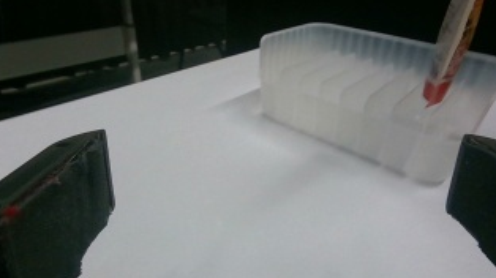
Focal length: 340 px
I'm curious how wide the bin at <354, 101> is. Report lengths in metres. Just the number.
0.215
